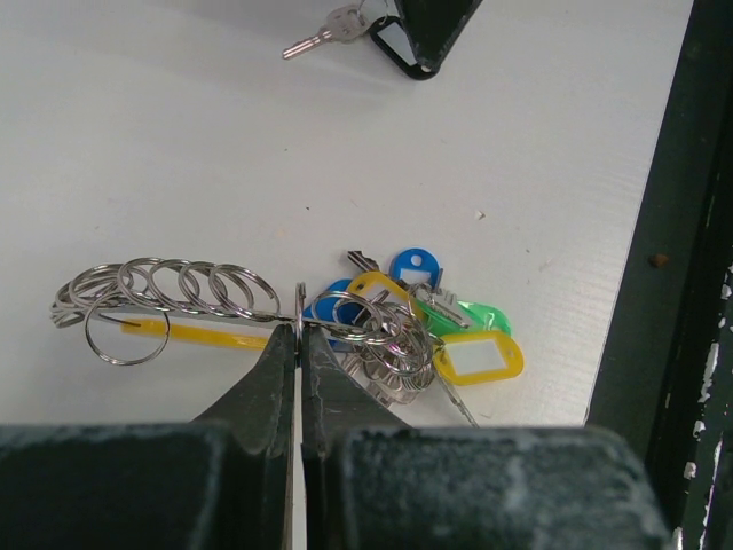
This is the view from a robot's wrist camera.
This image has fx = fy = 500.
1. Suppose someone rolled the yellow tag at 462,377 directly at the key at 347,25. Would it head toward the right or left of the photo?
Left.
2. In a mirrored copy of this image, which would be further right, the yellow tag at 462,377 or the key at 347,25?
The key.
